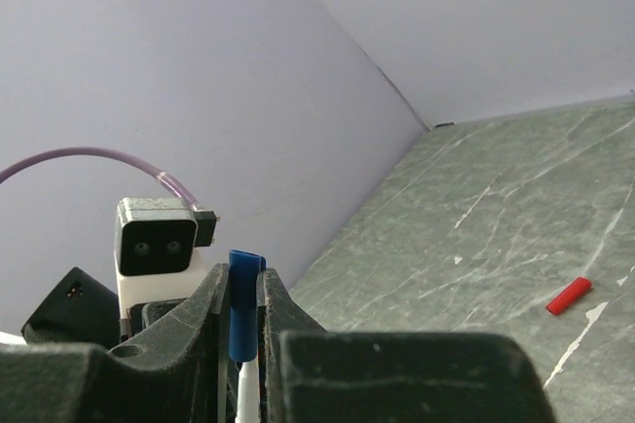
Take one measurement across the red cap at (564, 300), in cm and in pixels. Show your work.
True size ≈ 4.3 cm
Opposite edges: (551, 312), (588, 280)
Size in the image = √((588 − 551)² + (312 − 280)²) = 49 px
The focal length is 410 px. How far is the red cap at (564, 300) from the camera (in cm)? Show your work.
Depth = focal length × true size / size in the image = 410 × 4.3 / 49 = 36.0 cm
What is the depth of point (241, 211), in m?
0.79
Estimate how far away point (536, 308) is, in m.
0.40
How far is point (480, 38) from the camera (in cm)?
61.1
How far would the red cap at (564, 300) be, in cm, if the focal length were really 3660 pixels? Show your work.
Depth = focal length × true size / size in the image = 3660 × 4.3 / 49 = 321.2 cm
